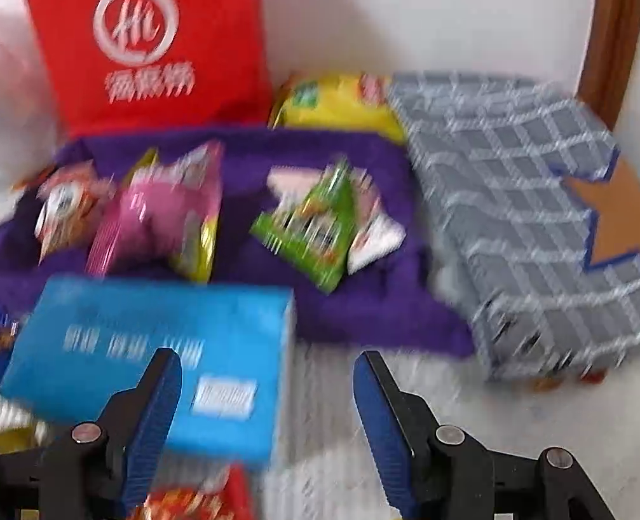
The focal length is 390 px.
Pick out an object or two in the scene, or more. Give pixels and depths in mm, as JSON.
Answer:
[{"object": "purple towel", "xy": [373, 315], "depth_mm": 224}, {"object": "red paper bag", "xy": [144, 16], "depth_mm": 275}, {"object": "yellow chip bag", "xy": [335, 98], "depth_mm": 385}, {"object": "blue tissue pack", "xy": [110, 351], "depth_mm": 169}, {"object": "grey checked box", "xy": [543, 220], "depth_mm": 299}]

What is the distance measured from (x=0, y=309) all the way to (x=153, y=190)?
16.7cm

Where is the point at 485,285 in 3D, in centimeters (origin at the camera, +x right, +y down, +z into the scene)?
(10.4, 1.6, 23.0)

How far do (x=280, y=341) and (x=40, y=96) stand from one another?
406 mm

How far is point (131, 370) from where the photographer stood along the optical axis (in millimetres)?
165

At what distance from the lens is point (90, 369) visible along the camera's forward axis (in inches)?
6.40

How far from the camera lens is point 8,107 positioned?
0.300 m

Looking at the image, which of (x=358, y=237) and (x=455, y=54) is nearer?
(x=358, y=237)

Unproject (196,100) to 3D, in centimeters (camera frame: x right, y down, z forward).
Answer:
(-11.6, -15.6, 34.3)

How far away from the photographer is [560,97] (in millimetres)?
353

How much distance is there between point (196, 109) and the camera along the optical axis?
35.1 cm

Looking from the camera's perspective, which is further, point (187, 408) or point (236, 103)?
point (236, 103)

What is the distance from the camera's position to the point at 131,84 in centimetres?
32.6

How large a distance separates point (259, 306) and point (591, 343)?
22.0 cm

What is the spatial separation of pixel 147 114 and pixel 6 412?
30.7cm

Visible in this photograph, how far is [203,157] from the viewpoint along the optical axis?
10.64 inches

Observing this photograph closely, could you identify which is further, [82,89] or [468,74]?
[468,74]

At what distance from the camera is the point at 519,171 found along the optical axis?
33.8 centimetres
